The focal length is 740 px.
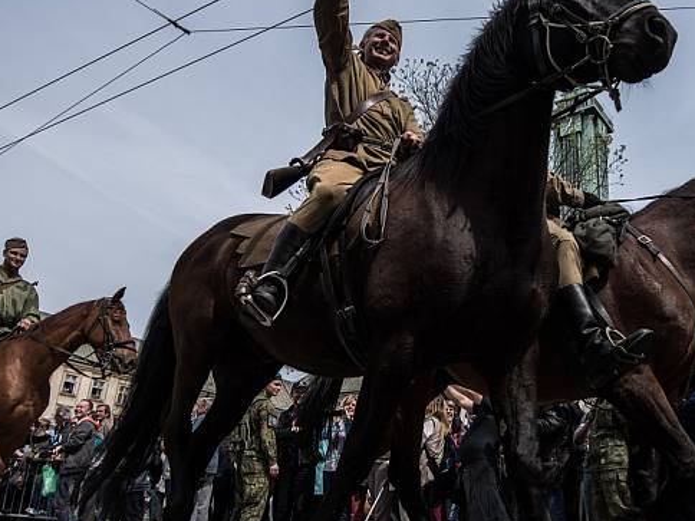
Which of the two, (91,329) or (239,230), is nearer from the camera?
(239,230)

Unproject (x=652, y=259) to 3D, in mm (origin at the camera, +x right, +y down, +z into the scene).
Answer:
(2169, -8, 5333)

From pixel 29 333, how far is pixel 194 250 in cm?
517

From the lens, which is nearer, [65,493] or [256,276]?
[256,276]

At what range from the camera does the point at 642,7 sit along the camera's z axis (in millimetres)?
3595

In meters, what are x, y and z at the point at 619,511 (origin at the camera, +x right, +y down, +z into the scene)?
(2.27, 2.10, 6.20)

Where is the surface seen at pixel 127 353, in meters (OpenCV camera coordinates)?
(-3.07, 1.30, 10.11)

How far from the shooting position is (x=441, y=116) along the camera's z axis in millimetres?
3935

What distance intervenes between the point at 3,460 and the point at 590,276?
7.26 meters

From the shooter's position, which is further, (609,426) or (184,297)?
(609,426)

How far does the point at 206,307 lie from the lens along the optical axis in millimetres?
4842

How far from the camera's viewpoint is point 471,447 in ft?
25.8

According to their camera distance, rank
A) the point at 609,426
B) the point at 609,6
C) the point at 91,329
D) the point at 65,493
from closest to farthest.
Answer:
the point at 609,6 < the point at 609,426 < the point at 91,329 < the point at 65,493

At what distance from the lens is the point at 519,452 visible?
355 centimetres

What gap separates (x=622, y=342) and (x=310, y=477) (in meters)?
3.51

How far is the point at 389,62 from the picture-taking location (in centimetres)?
517

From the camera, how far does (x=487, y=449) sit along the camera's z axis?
7839 mm

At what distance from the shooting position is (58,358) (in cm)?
937

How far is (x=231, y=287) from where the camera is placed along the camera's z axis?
4657 mm

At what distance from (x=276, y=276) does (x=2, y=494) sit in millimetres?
13482

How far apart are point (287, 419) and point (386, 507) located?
8.89 ft

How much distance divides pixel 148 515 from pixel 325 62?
44.0 feet

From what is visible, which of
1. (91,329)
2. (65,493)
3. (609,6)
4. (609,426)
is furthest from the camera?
(65,493)
